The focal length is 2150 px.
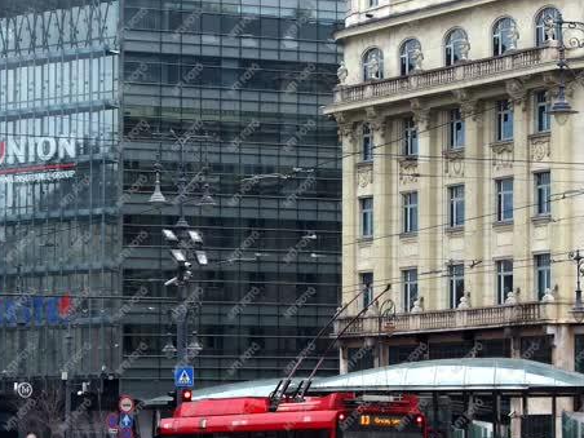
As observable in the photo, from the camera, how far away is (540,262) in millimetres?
77733

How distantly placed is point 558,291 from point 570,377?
72.4ft

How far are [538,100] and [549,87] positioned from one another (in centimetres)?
156

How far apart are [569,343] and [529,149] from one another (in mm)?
7470

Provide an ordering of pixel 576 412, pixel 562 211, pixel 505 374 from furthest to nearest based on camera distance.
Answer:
pixel 562 211 > pixel 576 412 > pixel 505 374

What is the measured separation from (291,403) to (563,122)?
93.9 feet

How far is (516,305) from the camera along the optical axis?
7753 centimetres

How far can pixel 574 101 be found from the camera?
75.4m

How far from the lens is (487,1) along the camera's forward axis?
80.0 metres

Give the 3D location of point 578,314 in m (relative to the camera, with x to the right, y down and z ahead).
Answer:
(9.73, 3.25, 73.38)

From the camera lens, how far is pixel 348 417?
47485 millimetres

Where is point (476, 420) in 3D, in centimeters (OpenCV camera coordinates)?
(622, 681, 7280)

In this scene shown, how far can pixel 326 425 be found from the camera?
47.6 meters

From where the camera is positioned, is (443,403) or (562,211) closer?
(443,403)

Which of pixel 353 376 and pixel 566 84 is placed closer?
pixel 353 376

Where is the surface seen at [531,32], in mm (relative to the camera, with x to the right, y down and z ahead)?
(8680, -6741, 78092)

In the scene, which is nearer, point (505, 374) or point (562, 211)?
point (505, 374)

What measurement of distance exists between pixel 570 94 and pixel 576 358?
927cm

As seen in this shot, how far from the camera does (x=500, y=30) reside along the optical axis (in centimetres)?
8007

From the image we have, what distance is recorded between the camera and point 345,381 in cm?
6190

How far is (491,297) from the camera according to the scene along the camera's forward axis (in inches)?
3153

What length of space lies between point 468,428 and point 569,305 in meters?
10.6

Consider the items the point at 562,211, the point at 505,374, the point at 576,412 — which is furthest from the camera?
the point at 562,211
